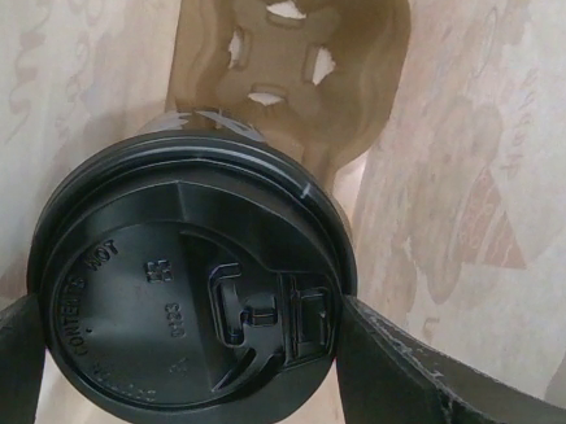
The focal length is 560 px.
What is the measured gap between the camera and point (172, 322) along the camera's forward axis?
0.460 feet

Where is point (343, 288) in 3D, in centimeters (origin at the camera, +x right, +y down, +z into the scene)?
(1.5, 2.0, 14.6)

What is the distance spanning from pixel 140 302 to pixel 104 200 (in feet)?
0.093

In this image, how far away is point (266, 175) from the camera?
0.449 feet

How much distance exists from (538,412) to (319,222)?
2.80 inches

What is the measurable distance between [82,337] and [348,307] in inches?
2.66

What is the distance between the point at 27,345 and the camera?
0.383 feet

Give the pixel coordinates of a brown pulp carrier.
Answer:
(291,36)

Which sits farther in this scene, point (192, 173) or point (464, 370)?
point (192, 173)

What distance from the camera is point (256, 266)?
137 mm

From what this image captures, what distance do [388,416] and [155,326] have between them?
6.3 centimetres

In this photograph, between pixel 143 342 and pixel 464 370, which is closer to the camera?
pixel 464 370

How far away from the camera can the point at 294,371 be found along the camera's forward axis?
147mm

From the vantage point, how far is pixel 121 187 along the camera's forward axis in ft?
0.418

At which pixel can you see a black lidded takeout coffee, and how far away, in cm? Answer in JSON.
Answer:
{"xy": [190, 289], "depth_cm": 13.8}

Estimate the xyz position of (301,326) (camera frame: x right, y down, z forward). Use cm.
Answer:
(0.4, 2.9, 14.3)

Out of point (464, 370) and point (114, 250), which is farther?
point (114, 250)

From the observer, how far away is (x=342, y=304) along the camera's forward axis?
140 millimetres

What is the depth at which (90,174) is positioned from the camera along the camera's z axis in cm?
12.8
